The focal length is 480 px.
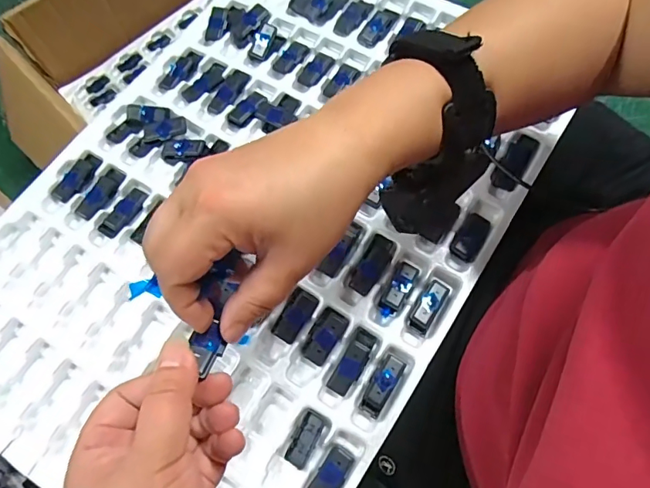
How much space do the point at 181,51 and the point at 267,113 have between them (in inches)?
4.60

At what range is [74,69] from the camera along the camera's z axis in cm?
82.6

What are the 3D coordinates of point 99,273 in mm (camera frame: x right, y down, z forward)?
(-180, 24, 383)

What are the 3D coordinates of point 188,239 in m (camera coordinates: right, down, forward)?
(-0.057, -0.002, 0.200)

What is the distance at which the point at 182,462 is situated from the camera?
0.621ft

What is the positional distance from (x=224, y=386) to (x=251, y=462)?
0.143 m

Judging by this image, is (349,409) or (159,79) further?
(159,79)

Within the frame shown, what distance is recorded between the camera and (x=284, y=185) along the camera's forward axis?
0.204m

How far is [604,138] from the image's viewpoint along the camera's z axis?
40.6cm

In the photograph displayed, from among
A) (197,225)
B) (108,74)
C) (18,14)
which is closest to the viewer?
(197,225)

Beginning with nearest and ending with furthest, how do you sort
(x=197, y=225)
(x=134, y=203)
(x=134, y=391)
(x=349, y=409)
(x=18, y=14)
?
(x=197, y=225), (x=134, y=391), (x=349, y=409), (x=134, y=203), (x=18, y=14)

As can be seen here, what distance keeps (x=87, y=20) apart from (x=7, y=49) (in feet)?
0.503

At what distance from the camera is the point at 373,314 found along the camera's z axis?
36.2 centimetres

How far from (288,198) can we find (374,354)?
192 millimetres

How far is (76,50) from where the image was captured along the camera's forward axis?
31.76 inches

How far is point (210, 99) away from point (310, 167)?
26.3 cm

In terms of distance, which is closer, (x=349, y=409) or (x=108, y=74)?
(x=349, y=409)

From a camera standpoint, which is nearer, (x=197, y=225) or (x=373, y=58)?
(x=197, y=225)

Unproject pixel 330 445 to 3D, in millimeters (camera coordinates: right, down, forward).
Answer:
(4, 145, 343)

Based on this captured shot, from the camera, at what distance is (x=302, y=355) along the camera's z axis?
357 millimetres

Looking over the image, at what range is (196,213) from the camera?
19.8cm

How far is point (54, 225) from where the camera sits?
39.0 centimetres

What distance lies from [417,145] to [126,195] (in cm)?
27.0
